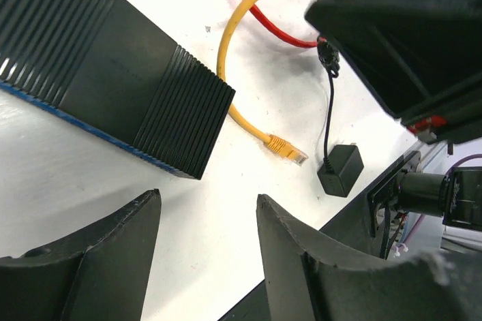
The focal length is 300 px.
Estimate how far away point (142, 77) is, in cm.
15.6
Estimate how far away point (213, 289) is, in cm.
23.6
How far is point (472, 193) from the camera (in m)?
0.36
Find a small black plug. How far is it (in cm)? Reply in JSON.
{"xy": [340, 171], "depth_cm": 31.4}
